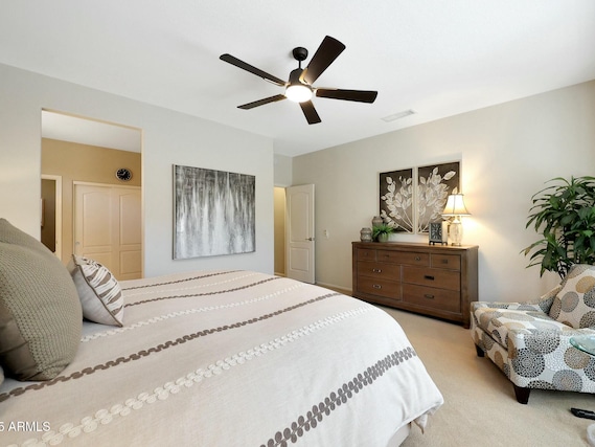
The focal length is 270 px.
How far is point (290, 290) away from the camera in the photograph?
5.54 ft

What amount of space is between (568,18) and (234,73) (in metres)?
2.67

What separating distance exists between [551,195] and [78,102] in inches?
201

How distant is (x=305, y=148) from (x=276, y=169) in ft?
2.57

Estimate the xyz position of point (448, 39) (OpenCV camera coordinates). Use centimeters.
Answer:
(119, -144, 206)

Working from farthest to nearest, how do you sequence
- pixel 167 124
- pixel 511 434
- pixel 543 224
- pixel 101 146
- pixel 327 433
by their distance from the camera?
pixel 101 146
pixel 167 124
pixel 543 224
pixel 511 434
pixel 327 433

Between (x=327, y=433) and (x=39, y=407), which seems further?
(x=327, y=433)

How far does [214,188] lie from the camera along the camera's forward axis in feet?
12.7

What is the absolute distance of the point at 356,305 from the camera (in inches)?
56.2

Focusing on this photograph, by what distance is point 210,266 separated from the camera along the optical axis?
385cm

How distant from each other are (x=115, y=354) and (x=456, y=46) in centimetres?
293

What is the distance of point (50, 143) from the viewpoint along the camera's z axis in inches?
173

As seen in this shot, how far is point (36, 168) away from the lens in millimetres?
2755

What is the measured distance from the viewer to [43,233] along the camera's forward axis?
16.5 feet

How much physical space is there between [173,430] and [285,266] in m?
5.30

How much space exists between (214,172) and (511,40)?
3.47 metres

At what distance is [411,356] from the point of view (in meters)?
1.27

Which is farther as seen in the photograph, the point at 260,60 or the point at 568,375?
the point at 260,60

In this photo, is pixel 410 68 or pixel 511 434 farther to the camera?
pixel 410 68

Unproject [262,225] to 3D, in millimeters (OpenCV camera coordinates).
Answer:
(-551, 36, 4441)

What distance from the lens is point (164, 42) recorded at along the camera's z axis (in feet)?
7.30

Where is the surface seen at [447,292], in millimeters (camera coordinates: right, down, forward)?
(1803, 830, 3152)

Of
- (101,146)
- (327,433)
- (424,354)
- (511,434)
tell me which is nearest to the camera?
(327,433)
